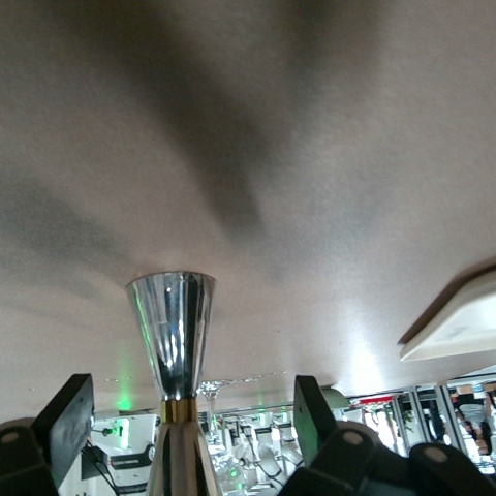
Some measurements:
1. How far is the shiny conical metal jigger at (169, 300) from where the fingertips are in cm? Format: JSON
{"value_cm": 4.4}
